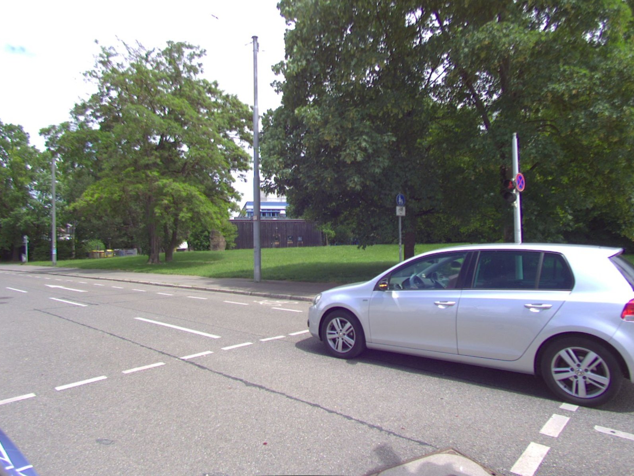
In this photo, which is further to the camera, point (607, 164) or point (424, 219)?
point (424, 219)

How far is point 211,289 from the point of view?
14270 mm

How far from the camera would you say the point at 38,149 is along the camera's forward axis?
2376 inches

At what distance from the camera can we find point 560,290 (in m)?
3.78

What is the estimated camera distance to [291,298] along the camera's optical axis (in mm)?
11650

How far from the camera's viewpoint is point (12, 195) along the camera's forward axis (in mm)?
50168

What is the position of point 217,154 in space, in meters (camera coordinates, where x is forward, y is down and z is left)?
(25.58, -5.28, 6.49)

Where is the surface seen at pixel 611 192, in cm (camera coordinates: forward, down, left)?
(1405, -154, -1024)

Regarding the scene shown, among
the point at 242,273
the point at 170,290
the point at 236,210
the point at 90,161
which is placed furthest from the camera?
the point at 236,210

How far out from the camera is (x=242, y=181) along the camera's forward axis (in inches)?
1256

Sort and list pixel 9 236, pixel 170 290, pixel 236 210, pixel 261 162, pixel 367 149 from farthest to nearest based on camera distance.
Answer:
pixel 9 236 > pixel 236 210 > pixel 261 162 > pixel 170 290 > pixel 367 149

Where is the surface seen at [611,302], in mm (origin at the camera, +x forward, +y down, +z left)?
(3522, 544, -2562)

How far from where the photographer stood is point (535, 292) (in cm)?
387

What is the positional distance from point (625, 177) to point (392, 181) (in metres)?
7.42

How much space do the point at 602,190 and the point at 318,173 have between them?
40.2 ft

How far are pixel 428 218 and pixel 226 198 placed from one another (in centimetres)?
1939

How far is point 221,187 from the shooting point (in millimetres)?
32839

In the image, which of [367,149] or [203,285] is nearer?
[367,149]

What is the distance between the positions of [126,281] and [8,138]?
5213cm

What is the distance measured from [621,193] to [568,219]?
3.03m

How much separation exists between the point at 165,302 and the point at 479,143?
957cm

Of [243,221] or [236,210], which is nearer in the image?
[236,210]

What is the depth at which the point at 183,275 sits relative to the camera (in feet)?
68.4
